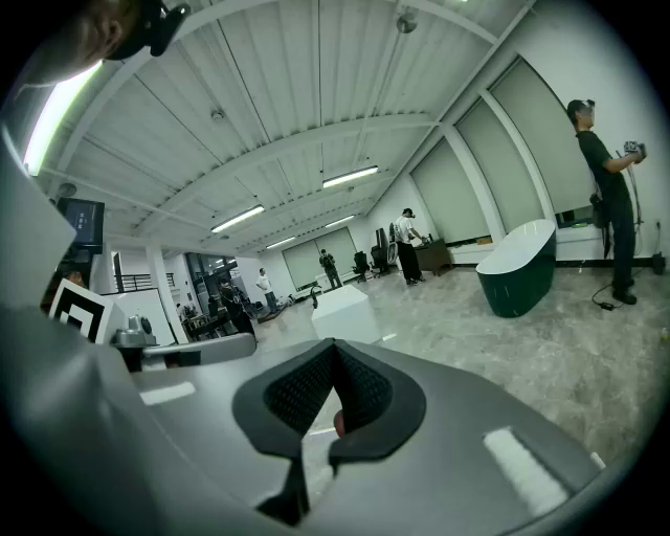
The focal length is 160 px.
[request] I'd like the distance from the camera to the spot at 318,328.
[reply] about 1.753 m
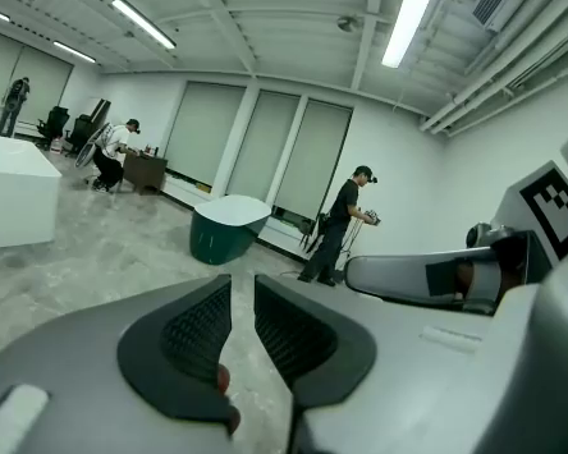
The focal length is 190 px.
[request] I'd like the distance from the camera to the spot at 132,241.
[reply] about 1.836 m
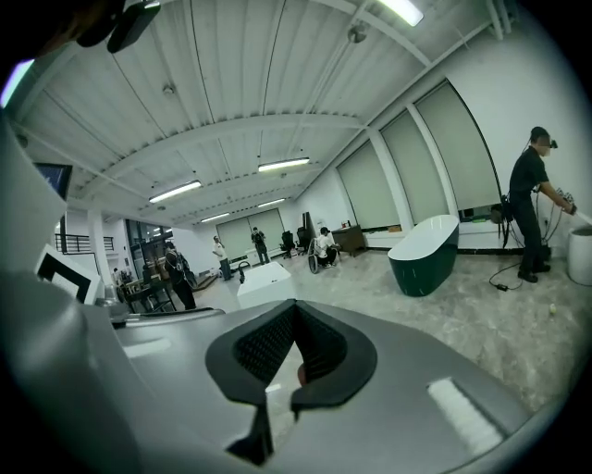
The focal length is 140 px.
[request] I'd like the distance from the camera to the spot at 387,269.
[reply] about 2.111 m
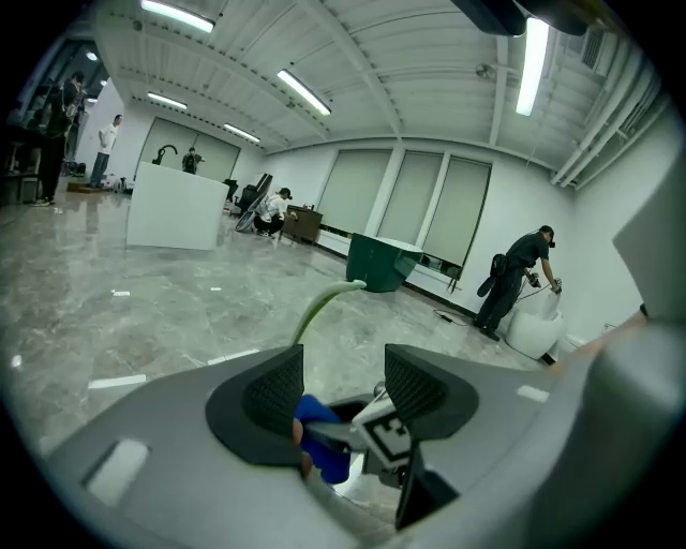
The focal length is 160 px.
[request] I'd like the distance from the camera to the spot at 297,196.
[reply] about 4.196 m
